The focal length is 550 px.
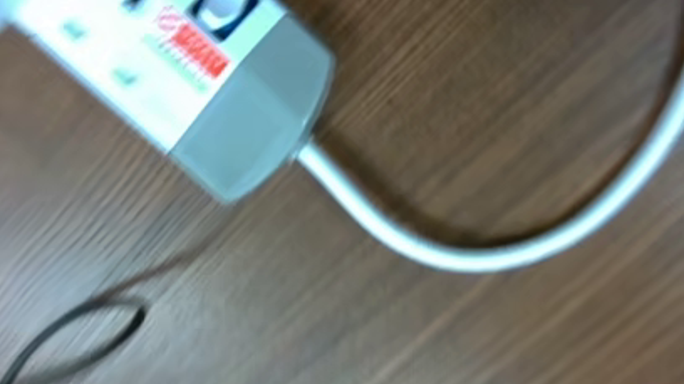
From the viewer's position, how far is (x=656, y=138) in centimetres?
20.1

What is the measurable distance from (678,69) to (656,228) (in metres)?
0.06

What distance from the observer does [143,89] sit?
194 mm

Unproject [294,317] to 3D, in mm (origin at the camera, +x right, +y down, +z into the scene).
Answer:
(-21, 55, 237)

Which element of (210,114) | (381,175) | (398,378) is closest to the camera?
(210,114)

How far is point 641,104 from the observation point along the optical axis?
20.0cm

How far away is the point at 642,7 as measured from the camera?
193 millimetres

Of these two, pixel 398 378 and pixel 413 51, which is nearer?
pixel 413 51

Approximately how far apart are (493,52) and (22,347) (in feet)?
0.82

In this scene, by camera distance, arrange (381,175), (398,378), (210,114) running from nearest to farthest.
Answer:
(210,114) < (381,175) < (398,378)

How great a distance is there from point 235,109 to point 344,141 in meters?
0.05

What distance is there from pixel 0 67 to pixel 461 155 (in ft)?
0.62

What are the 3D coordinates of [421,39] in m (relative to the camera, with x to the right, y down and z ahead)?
(0.030, -0.056, 0.204)

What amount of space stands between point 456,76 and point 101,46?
0.13m

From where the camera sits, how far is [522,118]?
0.21 meters

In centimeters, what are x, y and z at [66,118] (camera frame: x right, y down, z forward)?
(-11.3, -3.0, 22.8)

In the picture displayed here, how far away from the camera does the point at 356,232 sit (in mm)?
225

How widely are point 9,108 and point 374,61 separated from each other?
0.500ft

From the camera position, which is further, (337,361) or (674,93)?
(337,361)

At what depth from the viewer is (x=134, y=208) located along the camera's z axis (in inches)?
9.18

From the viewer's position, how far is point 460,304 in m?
0.23

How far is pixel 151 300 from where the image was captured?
9.56 inches
